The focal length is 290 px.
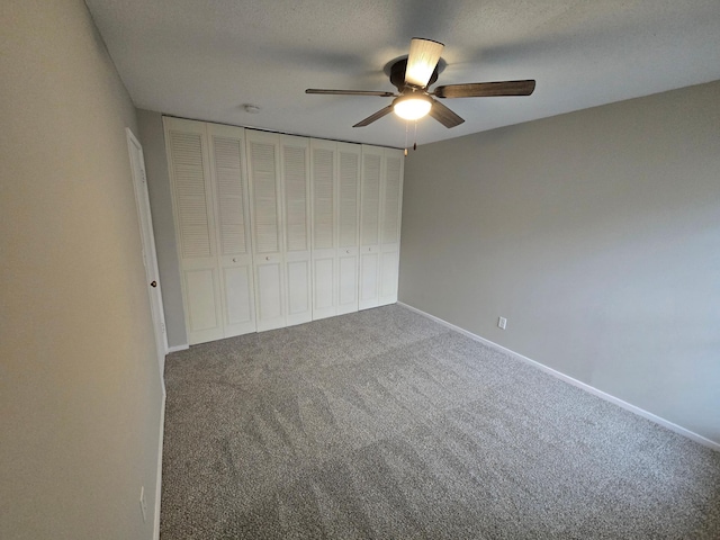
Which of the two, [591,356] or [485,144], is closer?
[591,356]

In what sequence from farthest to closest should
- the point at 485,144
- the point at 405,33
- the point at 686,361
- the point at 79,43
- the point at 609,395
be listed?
the point at 485,144, the point at 609,395, the point at 686,361, the point at 405,33, the point at 79,43

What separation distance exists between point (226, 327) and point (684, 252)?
4115 millimetres

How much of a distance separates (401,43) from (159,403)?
2.71 m

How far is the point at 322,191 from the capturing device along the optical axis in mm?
3666

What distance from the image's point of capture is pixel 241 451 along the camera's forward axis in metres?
1.86

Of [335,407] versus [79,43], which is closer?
[79,43]

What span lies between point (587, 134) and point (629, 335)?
1668 millimetres

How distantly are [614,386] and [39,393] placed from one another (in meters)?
3.41

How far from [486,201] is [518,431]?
2241mm

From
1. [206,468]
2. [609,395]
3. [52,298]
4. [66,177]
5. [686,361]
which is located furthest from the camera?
[609,395]

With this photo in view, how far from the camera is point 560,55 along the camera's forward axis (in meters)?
1.58

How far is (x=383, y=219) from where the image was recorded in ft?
14.0

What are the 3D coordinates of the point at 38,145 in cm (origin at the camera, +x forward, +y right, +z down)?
(67, -74, -29)

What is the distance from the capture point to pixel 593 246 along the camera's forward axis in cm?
245

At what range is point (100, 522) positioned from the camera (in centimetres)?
76

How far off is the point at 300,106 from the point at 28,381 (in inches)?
96.3

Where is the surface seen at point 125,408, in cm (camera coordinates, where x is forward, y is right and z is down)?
(114, -92, 54)

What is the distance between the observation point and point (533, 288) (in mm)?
2916

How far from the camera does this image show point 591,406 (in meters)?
2.40

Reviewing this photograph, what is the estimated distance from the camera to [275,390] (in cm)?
246

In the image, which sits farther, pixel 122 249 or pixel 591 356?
pixel 591 356

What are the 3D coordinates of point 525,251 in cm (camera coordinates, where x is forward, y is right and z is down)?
(294, 167, -19)
